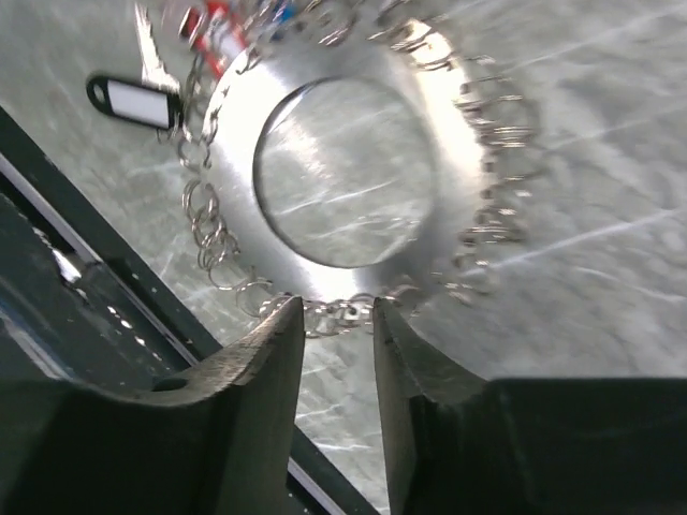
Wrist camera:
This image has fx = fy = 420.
### The point at (62, 221) or the point at (295, 220): which one is farther away from the camera?
A) the point at (295, 220)
B) the point at (62, 221)
B) the point at (62, 221)

### How far is the point at (22, 348) from me, looking through this camera?
A) 0.166 m
B) 0.103 m
C) 0.267 m
C) 0.267 m

### Figure out the depth difference between the point at (60, 35) and the closer point at (468, 127)
A) 0.017 m
B) 0.053 m
C) 0.030 m
C) 0.030 m

### Please tell me the depth of the point at (444, 174) as seen from the camera.
A) 0.186 m
B) 0.098 m
C) 0.354 m
A) 0.186 m

### Give me the direct distance from the point at (62, 221) to the point at (468, 127).
A) 0.650 m
B) 0.385 m
C) 0.228 m
D) 0.135 m
C) 0.228 m

### How far into the scene is the point at (102, 226), counting from the camera?
A) 0.236 m
B) 0.883 m
C) 0.457 m
A) 0.236 m

